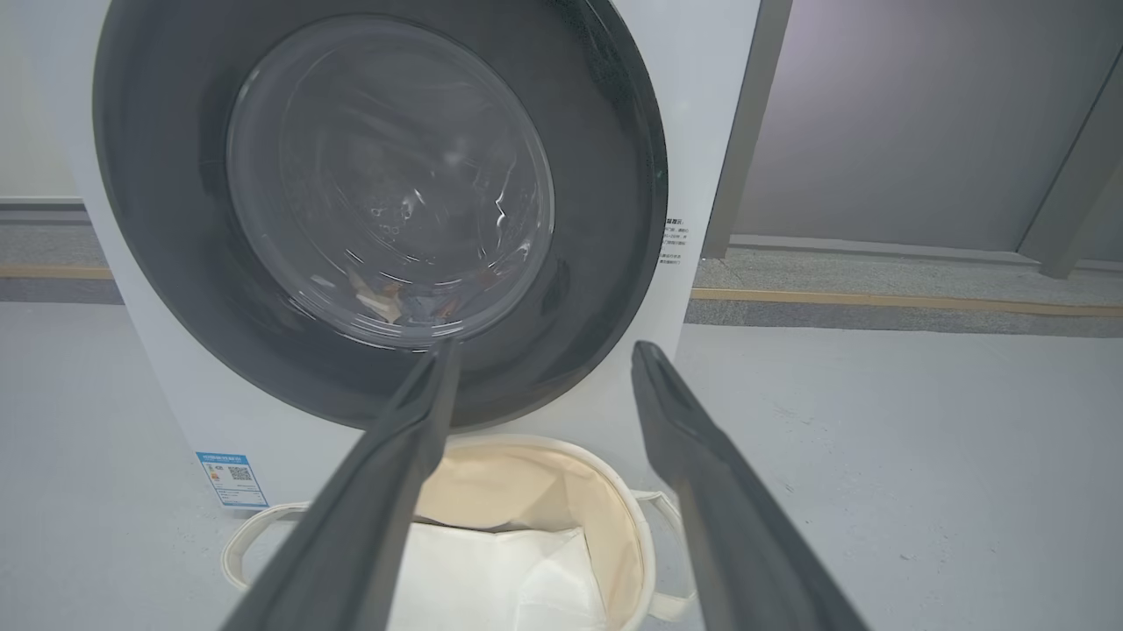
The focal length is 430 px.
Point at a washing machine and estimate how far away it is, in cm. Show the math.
Pixel: (388, 173)
Edges: (105, 254), (698, 254)
Apparent size = 698 − 105 = 593 px
Physical size ≈ 58.7 cm
Depth = focal length × physical size / apparent size = 430 × 58.7 / 593 = 42.6 cm
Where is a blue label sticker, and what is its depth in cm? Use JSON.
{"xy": [228, 470], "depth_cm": 54.3}
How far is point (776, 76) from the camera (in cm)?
125.1
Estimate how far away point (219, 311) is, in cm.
40.2
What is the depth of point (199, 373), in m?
0.470
